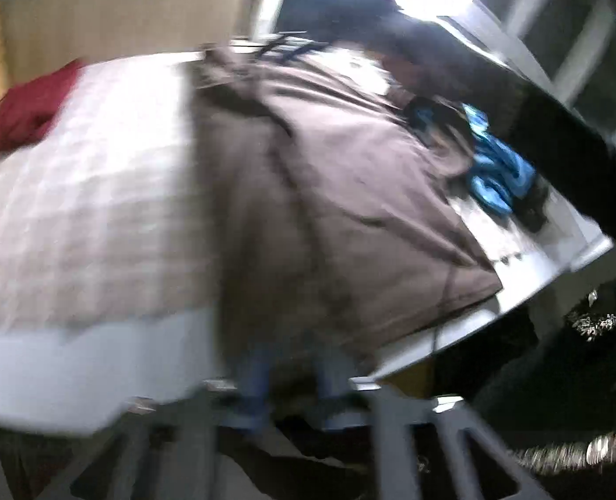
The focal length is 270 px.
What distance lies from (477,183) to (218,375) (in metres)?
0.472

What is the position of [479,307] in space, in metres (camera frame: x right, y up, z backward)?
(0.202, -0.065, -0.266)

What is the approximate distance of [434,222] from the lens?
0.994 ft

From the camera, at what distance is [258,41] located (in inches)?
20.84

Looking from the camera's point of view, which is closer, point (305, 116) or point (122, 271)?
point (122, 271)

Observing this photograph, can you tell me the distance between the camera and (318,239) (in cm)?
22.5

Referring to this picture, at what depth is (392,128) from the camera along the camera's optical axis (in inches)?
15.92

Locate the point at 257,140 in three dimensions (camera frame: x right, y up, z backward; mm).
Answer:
(-53, 116, -266)

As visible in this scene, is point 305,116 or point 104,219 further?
point 305,116

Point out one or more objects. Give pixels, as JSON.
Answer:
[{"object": "white table", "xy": [55, 372]}]

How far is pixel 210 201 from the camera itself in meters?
0.227

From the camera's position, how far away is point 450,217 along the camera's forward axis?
12.55 inches

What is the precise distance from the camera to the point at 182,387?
0.146m

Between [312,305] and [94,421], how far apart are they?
0.183 meters

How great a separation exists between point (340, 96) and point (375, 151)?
0.148 meters

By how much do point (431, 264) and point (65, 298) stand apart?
0.338 m

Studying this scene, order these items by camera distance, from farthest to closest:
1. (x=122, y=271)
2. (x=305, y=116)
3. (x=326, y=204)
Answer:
(x=305, y=116), (x=326, y=204), (x=122, y=271)

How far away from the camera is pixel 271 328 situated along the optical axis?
0.176 m
